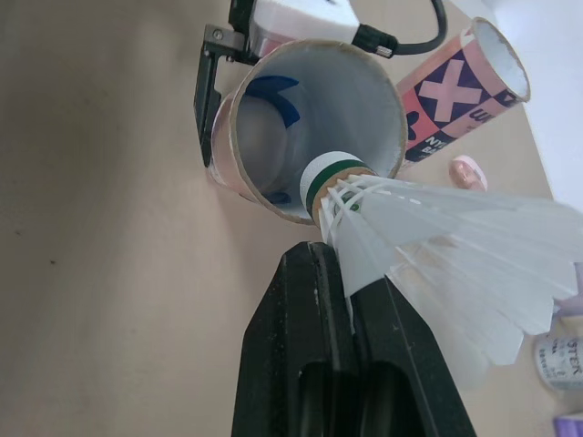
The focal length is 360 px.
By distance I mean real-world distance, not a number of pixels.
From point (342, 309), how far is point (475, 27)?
0.904 ft

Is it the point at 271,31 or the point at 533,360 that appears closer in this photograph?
the point at 271,31

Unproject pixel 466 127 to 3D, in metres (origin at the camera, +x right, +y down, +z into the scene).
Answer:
(0.138, -0.073, 0.280)

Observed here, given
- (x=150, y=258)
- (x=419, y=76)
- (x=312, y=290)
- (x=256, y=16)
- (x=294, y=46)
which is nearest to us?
(x=312, y=290)

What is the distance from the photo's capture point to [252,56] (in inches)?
8.66

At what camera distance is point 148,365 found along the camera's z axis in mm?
198

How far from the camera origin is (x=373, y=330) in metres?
0.06

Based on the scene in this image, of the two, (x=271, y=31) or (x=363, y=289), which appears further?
(x=271, y=31)

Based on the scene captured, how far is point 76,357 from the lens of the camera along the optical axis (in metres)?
0.18

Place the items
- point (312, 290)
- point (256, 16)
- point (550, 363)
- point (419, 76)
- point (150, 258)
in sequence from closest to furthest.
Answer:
point (312, 290) < point (256, 16) < point (150, 258) < point (419, 76) < point (550, 363)

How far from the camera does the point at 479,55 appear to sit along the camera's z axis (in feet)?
0.79

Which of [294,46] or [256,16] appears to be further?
[256,16]

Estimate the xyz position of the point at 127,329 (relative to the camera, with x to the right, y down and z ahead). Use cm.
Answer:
(-9.2, 6.1, 19.9)

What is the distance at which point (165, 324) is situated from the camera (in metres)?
0.21

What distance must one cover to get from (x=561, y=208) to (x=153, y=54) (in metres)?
0.28

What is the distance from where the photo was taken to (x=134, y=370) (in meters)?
0.19

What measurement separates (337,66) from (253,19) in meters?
0.06

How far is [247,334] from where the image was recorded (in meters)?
0.06

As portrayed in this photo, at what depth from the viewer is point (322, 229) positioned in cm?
9.6

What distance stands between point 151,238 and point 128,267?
0.073ft

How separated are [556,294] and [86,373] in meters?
0.20

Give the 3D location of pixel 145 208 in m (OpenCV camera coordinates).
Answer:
(-0.094, -0.008, 0.228)

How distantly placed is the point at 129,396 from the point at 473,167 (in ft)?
1.42
